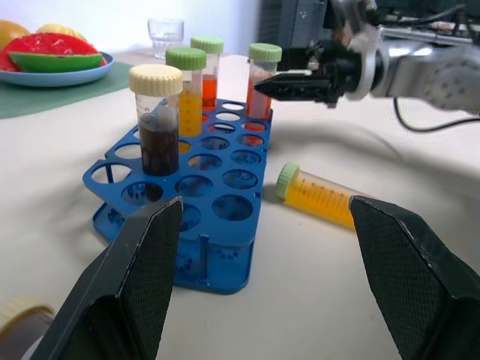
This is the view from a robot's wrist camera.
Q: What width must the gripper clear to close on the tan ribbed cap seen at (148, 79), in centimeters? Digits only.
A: 3.3
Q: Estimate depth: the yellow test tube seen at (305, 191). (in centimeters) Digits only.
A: 27.0
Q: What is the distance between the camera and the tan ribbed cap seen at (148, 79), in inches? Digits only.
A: 7.3
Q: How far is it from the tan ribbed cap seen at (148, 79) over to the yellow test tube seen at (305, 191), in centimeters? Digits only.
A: 16.1
